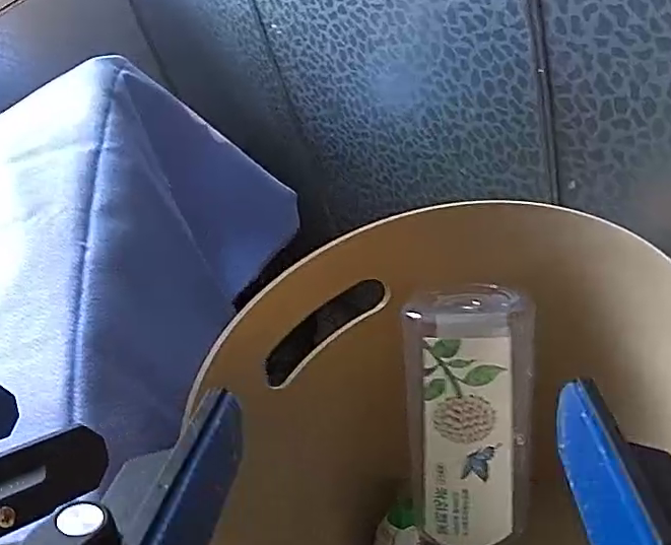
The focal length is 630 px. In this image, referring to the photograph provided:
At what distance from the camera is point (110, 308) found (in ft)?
0.858

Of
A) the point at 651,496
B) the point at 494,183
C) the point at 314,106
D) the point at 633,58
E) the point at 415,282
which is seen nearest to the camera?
the point at 651,496

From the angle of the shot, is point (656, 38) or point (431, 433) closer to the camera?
point (431, 433)

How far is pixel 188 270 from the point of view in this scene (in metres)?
0.381

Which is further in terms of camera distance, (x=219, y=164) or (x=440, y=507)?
(x=219, y=164)

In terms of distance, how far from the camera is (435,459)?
27.9cm

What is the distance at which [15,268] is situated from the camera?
0.915ft

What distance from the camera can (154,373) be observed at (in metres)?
0.257

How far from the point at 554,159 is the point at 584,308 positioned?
0.220 meters

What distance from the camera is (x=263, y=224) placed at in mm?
611

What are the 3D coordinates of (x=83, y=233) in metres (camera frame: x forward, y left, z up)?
(0.295, 0.127, 0.018)

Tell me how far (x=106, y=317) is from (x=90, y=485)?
11.8 centimetres

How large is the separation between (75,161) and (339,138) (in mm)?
397

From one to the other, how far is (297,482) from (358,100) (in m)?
0.429

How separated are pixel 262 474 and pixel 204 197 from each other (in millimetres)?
330

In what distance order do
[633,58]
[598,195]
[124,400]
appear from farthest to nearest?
[598,195]
[633,58]
[124,400]

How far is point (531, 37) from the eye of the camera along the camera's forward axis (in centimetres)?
40.0

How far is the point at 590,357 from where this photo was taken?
28.4 cm

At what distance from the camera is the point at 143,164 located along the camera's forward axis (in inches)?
15.44

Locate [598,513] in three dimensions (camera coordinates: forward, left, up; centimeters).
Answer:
(8.9, -4.2, -4.0)

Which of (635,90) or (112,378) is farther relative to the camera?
(635,90)

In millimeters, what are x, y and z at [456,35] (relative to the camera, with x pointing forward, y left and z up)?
(456, -92, 186)

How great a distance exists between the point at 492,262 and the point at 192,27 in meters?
0.674
